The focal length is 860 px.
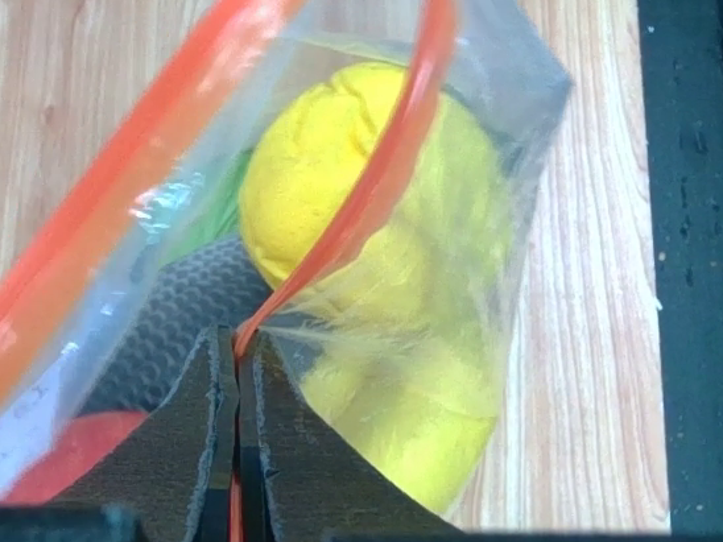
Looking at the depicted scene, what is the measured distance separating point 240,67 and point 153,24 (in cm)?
28.9

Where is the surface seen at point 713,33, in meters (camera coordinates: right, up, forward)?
(0.142, 0.098, 0.370)

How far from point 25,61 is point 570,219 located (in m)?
0.260

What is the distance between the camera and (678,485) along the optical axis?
338 millimetres

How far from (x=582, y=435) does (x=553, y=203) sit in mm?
91

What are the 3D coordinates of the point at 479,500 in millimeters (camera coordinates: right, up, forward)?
(44, -88, 340)

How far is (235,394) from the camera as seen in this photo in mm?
111

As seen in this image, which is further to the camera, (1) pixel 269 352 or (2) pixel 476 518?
(2) pixel 476 518

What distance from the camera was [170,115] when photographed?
4.90 inches

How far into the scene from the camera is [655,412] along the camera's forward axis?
339mm

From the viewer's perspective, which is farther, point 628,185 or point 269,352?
point 628,185

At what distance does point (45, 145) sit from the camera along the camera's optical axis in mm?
386

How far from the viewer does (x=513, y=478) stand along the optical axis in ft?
1.115

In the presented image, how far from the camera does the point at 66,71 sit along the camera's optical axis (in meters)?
0.391

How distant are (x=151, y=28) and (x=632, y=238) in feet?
0.755

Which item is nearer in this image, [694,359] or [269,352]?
[269,352]

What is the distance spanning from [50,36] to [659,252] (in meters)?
0.289

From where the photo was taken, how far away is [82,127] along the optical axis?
38.5 cm

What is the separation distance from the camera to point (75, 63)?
39.1cm

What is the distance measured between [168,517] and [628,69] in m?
0.330

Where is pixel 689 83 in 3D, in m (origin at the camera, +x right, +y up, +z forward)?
(0.132, 0.077, 0.368)
